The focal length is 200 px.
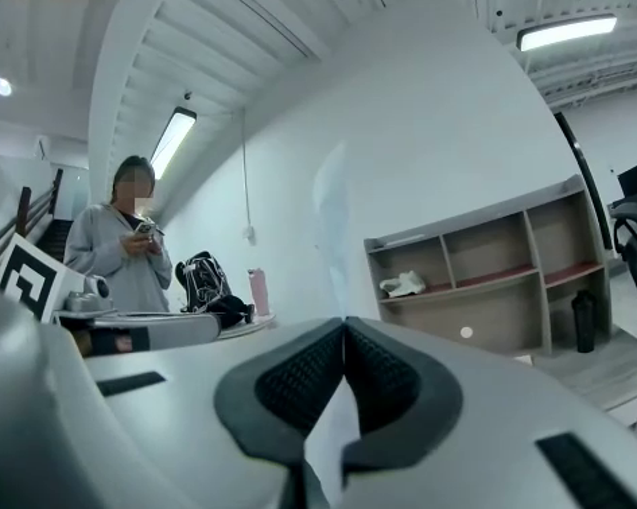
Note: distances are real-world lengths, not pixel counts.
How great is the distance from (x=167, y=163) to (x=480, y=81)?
2.615 meters

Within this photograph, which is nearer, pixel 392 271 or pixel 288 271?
pixel 392 271

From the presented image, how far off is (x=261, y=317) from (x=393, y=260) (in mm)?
763

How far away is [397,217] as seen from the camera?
2.880ft

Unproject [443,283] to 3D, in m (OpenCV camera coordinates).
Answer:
(0.522, 0.138, 0.768)

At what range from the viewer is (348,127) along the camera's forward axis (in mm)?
1003

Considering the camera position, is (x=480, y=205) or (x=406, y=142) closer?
(x=480, y=205)

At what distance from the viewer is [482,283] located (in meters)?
0.571

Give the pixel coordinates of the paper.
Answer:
[334,230]

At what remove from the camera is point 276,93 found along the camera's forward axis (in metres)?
1.389

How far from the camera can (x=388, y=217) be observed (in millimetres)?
908

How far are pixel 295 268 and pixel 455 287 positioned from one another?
925mm

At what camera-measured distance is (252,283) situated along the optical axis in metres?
1.174

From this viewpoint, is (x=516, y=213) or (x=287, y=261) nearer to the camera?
(x=516, y=213)

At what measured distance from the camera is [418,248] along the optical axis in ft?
2.717

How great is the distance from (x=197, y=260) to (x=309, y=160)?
969 mm

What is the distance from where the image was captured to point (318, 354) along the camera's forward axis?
0.089 m

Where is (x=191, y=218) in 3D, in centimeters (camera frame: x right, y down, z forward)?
(-164.6, -41.2, 245.5)
